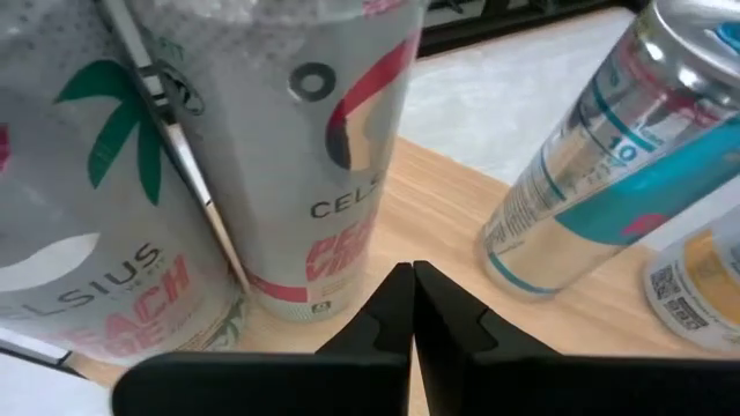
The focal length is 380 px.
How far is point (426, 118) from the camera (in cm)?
33.1
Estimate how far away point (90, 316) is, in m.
0.09
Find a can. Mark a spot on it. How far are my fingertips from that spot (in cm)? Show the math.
Where the fingertips would meet: pixel (408, 277), depth ≈ 11.0 cm
Can: pixel (630, 161), depth ≈ 11.4 cm
Forward = object depth - fingertip depth = 11.4 - 11.0 = 0.4 cm
Right of the fingertips ≈ 6.9 cm
Down from the fingertips ≈ -3.5 cm
Straight-line distance = √(forward² + right² + down²) = √(0.4² + 6.9² + (-3.5)²) = 7.7 cm
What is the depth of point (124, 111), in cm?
6.6
